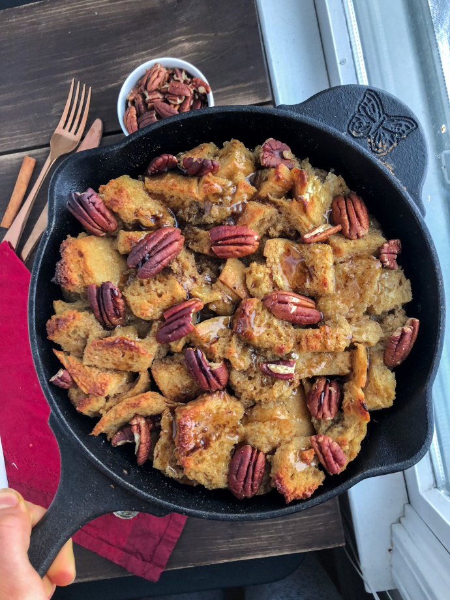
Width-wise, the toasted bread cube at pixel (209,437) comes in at 0.044 metres.
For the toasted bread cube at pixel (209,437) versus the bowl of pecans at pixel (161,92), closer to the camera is the toasted bread cube.
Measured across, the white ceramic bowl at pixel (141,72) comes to 0.069 metres.
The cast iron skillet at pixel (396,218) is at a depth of 0.435 metres.
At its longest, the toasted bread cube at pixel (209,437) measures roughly 0.064 metres.
